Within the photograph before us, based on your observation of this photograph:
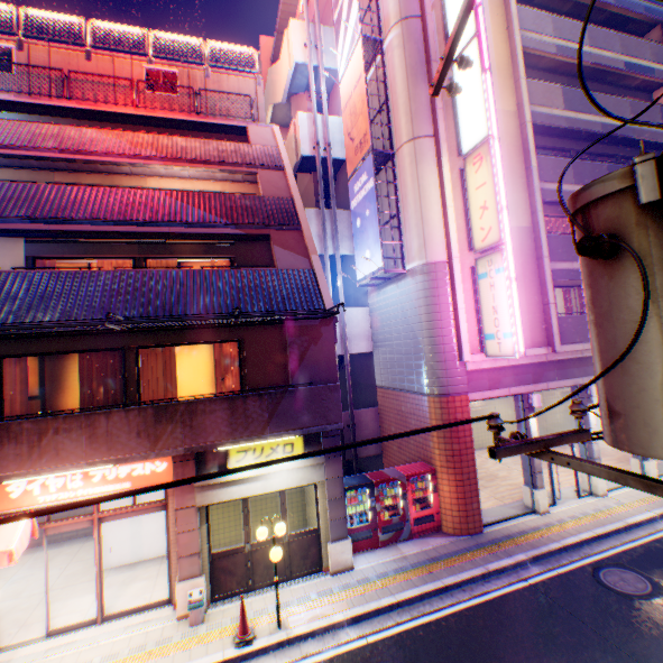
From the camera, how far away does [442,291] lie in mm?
12120

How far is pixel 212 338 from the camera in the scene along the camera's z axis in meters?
10.3

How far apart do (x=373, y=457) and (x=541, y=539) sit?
7749mm

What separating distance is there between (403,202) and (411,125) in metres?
2.66

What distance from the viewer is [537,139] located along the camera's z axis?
1551cm

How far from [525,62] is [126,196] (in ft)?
56.6

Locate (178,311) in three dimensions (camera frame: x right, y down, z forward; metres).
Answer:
(-3.80, -0.51, 9.03)

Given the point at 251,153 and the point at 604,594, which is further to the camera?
the point at 251,153

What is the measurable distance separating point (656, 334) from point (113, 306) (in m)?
9.82

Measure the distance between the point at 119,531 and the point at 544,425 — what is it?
74.3 ft

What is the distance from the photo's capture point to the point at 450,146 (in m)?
12.7

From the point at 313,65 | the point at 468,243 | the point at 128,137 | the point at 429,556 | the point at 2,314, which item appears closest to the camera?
the point at 2,314

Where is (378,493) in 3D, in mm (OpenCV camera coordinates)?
(1509, 5142, 11553)

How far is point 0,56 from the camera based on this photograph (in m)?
14.8

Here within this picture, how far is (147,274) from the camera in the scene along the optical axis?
9592 millimetres

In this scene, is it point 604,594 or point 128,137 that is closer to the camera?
point 604,594

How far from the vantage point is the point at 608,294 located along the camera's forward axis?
6.78 ft

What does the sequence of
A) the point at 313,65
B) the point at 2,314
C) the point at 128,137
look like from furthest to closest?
1. the point at 313,65
2. the point at 128,137
3. the point at 2,314

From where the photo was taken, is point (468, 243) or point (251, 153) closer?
point (468, 243)

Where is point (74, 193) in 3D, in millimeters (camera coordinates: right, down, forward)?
(-7771, -4188, 10932)

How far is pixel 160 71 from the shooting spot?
16.0 meters

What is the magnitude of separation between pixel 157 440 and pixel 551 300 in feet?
44.3

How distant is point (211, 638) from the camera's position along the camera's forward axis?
332 inches
